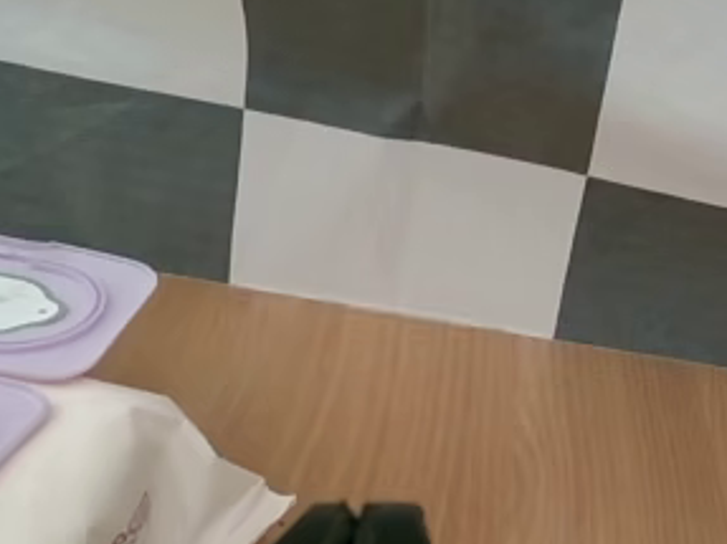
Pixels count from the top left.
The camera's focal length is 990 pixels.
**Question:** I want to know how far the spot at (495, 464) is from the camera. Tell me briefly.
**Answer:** From the viewpoint of this photo, the spot at (495, 464) is 0.374 m away.

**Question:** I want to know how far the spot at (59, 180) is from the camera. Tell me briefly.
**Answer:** From the viewpoint of this photo, the spot at (59, 180) is 0.477 m away.

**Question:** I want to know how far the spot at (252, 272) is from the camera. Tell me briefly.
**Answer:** From the viewpoint of this photo, the spot at (252, 272) is 0.475 m away.

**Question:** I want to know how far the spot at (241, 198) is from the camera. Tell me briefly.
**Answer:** From the viewpoint of this photo, the spot at (241, 198) is 0.463 m away.

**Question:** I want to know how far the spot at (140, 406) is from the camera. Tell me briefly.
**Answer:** From the viewpoint of this photo, the spot at (140, 406) is 0.274 m away.

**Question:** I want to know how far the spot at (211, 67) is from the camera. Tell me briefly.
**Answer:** From the viewpoint of this photo, the spot at (211, 67) is 0.439 m away.

